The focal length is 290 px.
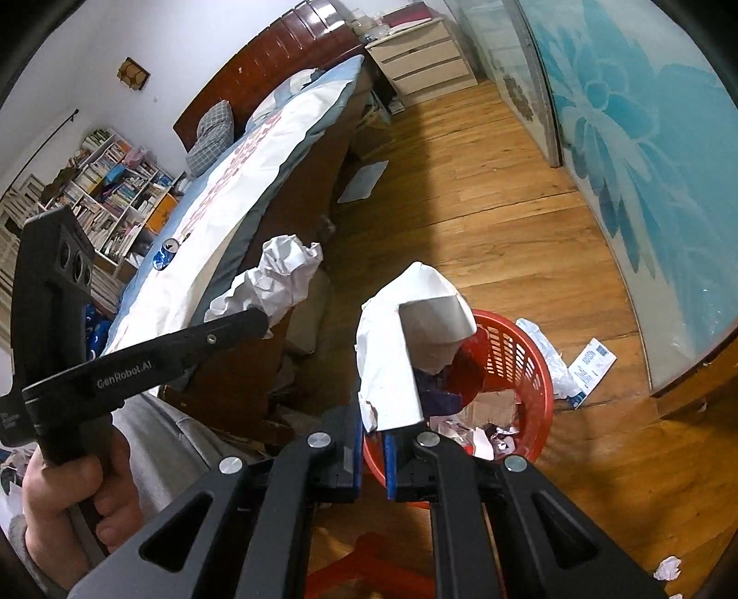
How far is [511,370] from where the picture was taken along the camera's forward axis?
0.457 meters

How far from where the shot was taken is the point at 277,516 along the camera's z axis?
47 millimetres

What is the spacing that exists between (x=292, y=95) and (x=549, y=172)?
5.143 feet

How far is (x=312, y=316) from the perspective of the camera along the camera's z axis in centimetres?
92.7

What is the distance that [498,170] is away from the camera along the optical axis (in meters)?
0.882

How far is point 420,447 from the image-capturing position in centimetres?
7.4

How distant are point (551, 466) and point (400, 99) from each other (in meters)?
2.041

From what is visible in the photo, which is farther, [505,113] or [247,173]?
[505,113]

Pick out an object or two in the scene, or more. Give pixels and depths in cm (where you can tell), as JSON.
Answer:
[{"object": "basket", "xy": [530, 384]}, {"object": "folded white paper", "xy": [406, 350]}, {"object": "bed", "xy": [311, 170], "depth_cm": 64.4}]

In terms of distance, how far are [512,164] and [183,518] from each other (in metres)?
1.147

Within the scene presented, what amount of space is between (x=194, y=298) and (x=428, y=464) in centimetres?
40.6

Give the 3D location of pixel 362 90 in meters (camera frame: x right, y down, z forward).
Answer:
(-0.031, -0.962, 1.038)

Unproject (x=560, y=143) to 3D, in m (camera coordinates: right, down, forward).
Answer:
(0.618, -0.517, 0.654)

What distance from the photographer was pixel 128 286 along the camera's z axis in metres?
1.474

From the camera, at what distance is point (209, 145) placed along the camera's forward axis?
1771mm

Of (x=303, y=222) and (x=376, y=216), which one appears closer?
(x=303, y=222)

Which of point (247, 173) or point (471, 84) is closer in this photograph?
point (247, 173)

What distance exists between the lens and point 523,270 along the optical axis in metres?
0.653
